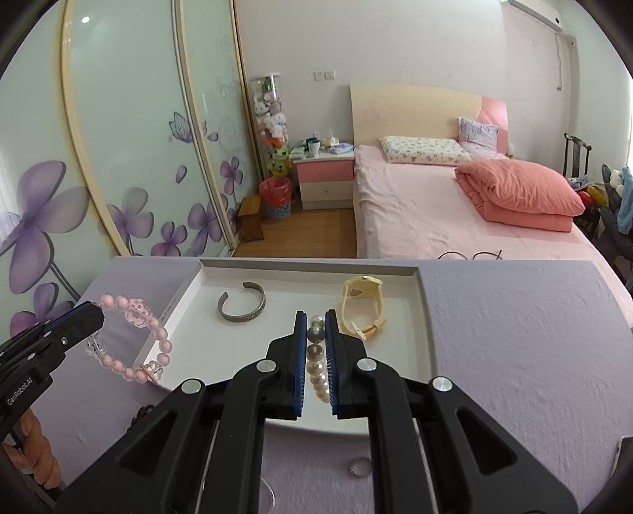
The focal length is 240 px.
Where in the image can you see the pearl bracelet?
[317, 356]

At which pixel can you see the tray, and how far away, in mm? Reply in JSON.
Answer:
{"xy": [309, 267], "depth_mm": 331}

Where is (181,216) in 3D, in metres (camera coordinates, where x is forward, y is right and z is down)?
(1.155, -0.717, -0.216)

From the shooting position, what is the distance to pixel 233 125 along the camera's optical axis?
1.605 m

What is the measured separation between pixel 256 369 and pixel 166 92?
1.408m

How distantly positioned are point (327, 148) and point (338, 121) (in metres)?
0.306

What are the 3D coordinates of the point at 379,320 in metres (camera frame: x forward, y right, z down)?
(0.254, 0.070, 0.070)

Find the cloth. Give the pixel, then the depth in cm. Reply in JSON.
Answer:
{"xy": [514, 336], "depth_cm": 22.2}

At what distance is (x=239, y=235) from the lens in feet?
5.857

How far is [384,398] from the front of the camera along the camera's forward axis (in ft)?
0.199

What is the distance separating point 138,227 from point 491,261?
1177 millimetres

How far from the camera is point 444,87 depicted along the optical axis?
149.9cm

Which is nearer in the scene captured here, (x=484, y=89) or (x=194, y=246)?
(x=194, y=246)

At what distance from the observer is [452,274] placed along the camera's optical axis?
32.5 centimetres

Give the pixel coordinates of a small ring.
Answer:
(358, 467)

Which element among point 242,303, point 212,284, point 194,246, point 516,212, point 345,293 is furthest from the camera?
point 194,246

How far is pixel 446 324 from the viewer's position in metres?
0.260

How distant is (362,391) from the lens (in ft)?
0.233

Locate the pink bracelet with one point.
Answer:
(133, 340)

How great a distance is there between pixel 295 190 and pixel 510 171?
1680 mm

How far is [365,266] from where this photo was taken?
31.5 cm

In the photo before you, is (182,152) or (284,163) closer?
(182,152)
